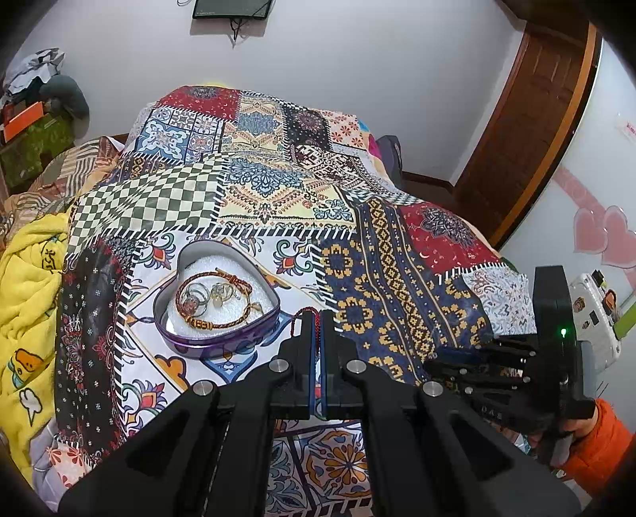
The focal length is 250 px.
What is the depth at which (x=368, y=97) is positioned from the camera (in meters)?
1.33

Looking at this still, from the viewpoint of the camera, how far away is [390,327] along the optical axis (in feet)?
0.78

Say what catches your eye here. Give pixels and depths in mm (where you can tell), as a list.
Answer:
- purple heart-shaped tin (262, 318): 174 mm
- dark red cord necklace (317, 326)
- orange sleeve (595, 445)
- yellow blanket (27, 286)
- patchwork cloth (398, 271): 309 mm

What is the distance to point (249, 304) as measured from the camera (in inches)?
7.46

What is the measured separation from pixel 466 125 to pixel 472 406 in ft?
7.36

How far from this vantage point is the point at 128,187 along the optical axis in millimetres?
264

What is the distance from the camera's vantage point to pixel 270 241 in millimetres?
266

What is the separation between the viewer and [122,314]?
6.20 inches

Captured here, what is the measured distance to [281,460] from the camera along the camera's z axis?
123 mm

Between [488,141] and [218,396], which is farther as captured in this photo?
[488,141]

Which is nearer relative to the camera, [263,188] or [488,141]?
[263,188]

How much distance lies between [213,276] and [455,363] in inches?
9.26

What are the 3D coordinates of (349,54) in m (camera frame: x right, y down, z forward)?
(0.184, -1.200, 1.074)

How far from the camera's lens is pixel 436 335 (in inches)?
9.27

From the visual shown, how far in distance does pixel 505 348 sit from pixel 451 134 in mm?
2088

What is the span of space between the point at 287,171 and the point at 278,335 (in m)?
0.25

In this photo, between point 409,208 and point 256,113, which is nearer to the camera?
point 409,208

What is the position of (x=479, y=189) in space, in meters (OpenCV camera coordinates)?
(1.360, -0.566, 1.689)
